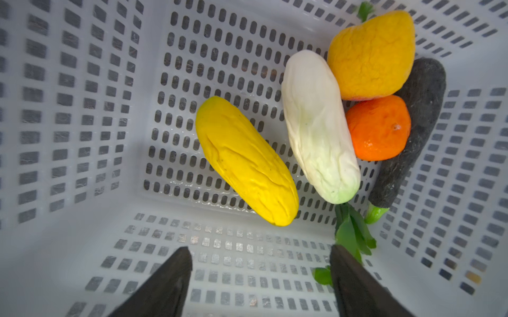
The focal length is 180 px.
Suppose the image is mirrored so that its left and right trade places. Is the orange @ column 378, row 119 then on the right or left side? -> Left.
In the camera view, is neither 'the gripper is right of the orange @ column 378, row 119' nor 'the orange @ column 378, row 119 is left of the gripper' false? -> No.
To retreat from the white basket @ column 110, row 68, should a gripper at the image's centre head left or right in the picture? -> Right.
